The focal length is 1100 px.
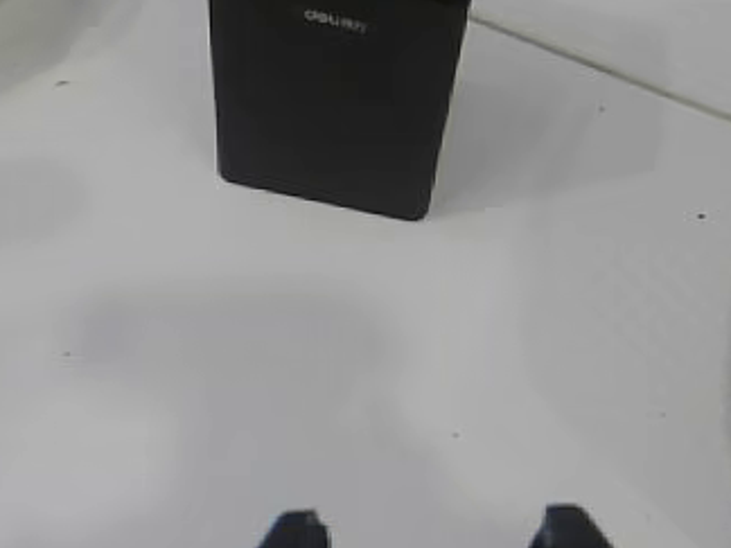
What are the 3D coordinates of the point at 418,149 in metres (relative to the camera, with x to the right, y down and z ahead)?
(0.017, -0.040, 0.355)

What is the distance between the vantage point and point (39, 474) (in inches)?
12.88

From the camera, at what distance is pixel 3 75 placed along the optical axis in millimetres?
413

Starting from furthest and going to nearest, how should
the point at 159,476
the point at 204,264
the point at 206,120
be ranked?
1. the point at 206,120
2. the point at 204,264
3. the point at 159,476

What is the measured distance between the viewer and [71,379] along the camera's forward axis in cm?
34.5

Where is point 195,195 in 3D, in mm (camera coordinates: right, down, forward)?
(-59, -27, 388)

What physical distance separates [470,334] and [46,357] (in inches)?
5.26

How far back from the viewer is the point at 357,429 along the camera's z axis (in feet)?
1.118

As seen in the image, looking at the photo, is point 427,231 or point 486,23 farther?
point 486,23

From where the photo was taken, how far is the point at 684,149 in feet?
1.355

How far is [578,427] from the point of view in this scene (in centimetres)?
34.6

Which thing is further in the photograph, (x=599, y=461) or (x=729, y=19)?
(x=729, y=19)

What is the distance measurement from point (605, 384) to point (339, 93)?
4.96 inches

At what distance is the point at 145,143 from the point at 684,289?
7.72 inches

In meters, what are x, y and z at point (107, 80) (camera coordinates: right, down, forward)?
(-0.094, -0.071, 0.414)

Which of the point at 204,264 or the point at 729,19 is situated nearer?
the point at 204,264

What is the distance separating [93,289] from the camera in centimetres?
36.4

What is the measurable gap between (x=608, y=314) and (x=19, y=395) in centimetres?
19.0

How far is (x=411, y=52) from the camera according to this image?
32.0cm

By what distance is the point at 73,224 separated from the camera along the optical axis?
0.378m

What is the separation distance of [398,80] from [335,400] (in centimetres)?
10.0

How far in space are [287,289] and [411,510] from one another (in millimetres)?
87

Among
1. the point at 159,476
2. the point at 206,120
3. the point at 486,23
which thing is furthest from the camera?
the point at 486,23
